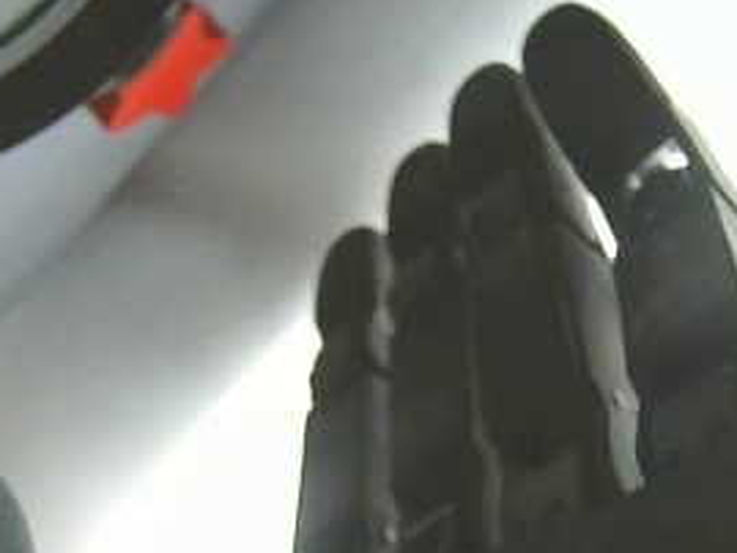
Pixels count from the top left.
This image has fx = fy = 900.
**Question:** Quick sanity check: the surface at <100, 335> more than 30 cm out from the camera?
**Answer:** yep

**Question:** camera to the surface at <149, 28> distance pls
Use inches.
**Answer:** about 13.5 in

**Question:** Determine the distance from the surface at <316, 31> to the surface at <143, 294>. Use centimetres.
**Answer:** about 15.4 cm

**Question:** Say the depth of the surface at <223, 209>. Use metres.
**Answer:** about 0.458 m

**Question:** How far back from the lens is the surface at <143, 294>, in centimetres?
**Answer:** about 47.1 cm

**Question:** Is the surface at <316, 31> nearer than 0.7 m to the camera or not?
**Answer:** yep

